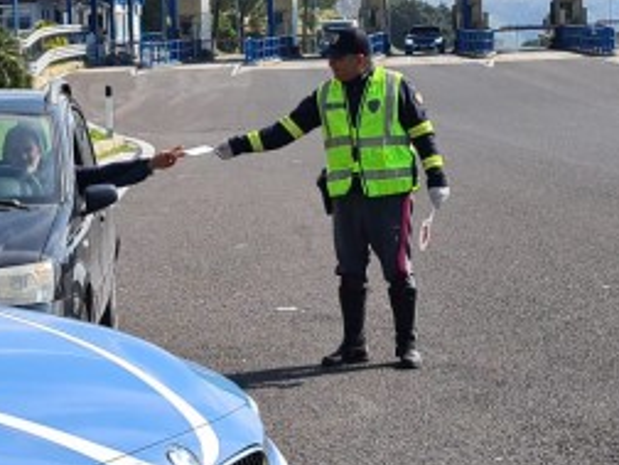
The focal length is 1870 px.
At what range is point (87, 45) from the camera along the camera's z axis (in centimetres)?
7195

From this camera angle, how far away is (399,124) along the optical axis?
987 cm

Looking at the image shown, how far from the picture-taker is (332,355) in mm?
9886

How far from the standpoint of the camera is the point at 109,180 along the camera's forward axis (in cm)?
1041

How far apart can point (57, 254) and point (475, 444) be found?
2.16m

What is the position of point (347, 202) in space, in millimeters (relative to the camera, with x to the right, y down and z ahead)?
(191, -153, 9943)

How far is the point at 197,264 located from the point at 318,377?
16.8ft

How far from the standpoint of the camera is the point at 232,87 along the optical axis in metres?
51.0

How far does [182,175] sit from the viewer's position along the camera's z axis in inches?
953

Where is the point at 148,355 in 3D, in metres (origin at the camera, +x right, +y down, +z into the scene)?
(-0.43, 0.33, 4.97)

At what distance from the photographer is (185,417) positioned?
451 cm

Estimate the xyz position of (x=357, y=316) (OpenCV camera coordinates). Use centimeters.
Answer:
(24, 44, 984)

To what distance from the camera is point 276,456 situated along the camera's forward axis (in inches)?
192

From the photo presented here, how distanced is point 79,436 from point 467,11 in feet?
250

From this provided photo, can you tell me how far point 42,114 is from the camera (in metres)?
10.2

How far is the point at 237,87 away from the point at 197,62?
76.0 feet

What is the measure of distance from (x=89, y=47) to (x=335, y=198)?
210ft
